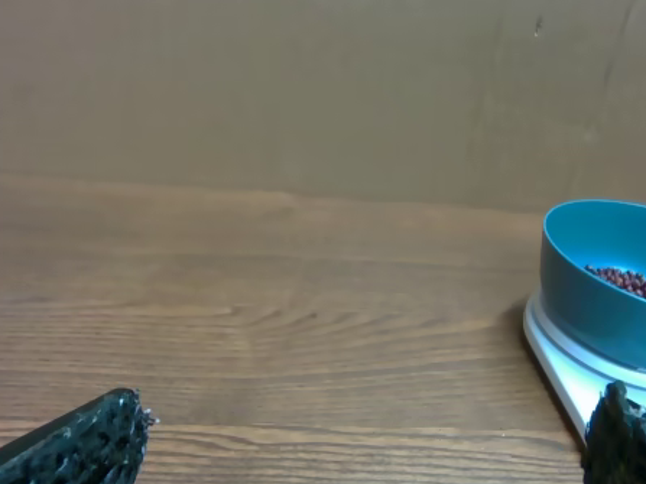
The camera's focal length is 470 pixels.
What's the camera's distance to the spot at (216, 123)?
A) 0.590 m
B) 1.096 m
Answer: A) 0.590 m
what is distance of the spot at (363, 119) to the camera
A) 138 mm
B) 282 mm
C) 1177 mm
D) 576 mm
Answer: D) 576 mm
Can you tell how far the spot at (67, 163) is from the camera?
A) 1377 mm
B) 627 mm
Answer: B) 627 mm
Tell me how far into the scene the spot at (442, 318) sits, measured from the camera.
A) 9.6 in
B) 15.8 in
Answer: B) 15.8 in
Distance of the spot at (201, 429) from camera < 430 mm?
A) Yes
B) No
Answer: A) Yes
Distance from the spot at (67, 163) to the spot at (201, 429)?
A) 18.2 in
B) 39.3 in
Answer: A) 18.2 in
